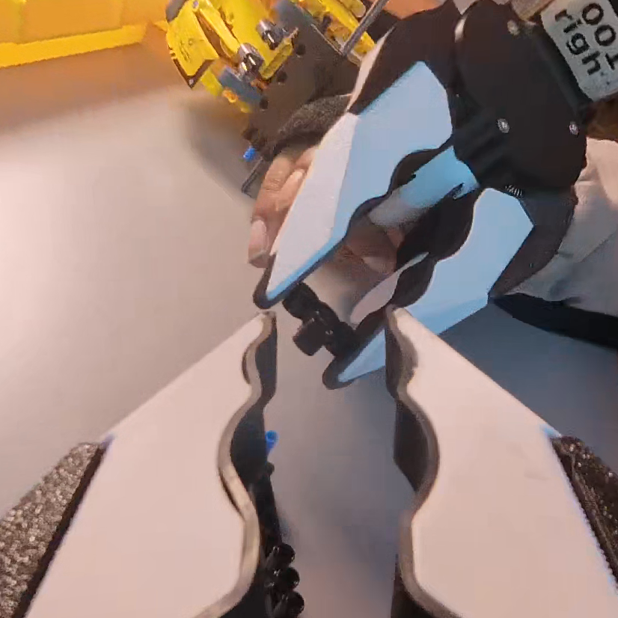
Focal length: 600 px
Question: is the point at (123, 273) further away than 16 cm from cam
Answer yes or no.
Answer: yes

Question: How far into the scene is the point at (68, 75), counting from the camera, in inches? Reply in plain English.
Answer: Measured from the camera, the point at (68, 75) is 15.1 in away.

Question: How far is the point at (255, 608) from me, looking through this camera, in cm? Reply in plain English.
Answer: The point at (255, 608) lies at roughly 6.8 cm from the camera.

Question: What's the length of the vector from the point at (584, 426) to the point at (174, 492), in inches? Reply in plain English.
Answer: The estimated distance from the point at (174, 492) to the point at (584, 426) is 11.9 in.

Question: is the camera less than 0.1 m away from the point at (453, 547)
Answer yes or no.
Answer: yes

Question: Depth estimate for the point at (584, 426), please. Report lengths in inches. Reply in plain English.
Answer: The depth of the point at (584, 426) is 12.9 in.

